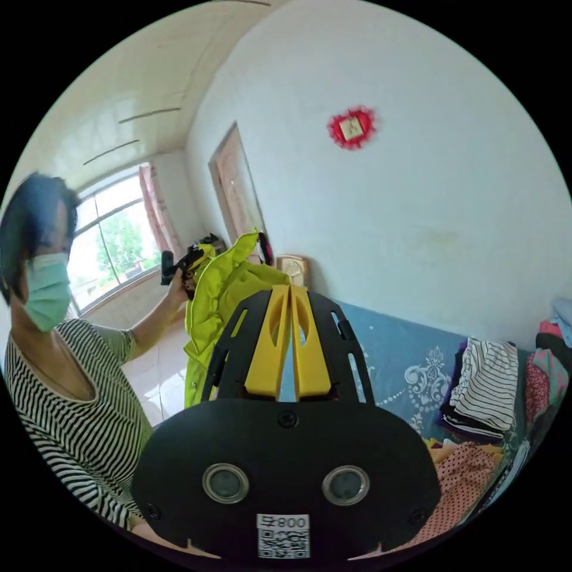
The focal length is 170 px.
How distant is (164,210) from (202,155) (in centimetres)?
131.4

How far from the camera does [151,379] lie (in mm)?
1592

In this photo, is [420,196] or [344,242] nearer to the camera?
[420,196]

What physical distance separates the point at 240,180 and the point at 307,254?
1.17 meters

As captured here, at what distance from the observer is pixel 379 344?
30.10 inches

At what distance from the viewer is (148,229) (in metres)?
2.48

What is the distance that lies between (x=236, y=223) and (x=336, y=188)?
168.0 centimetres

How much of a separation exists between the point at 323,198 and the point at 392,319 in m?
0.84

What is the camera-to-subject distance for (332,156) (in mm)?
734

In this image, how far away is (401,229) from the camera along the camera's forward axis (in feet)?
2.19

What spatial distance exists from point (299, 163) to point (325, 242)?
0.56 metres

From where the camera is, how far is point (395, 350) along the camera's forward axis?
2.273ft

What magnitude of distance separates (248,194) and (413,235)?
1543 mm

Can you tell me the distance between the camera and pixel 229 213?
2166 millimetres

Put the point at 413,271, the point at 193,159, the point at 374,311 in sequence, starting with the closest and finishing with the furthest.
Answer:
the point at 413,271 → the point at 374,311 → the point at 193,159

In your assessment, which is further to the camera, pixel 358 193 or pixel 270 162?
pixel 270 162

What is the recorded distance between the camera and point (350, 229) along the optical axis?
0.90m

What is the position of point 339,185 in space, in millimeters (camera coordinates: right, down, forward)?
(283, -588, 801)

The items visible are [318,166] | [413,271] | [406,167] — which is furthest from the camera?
[318,166]

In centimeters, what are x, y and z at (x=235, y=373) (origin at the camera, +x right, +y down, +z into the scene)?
(-2.2, 3.4, 6.3)

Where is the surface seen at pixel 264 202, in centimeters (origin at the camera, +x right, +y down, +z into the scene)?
(-22.1, -80.1, 138.9)

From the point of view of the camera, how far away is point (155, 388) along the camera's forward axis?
1447 millimetres

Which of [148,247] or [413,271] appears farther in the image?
[148,247]
